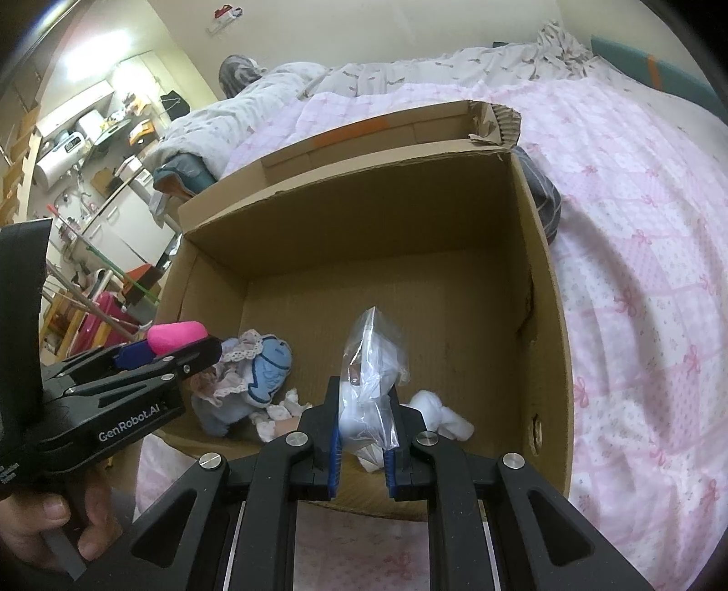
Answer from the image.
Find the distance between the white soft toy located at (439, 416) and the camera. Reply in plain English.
The distance between the lens and the white soft toy located at (439, 416) is 6.5 inches.
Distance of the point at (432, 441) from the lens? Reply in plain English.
The point at (432, 441) appears at a camera distance of 3.0 inches.
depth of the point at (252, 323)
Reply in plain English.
The distance from the camera to the point at (252, 323) comes out to 11.2 inches.
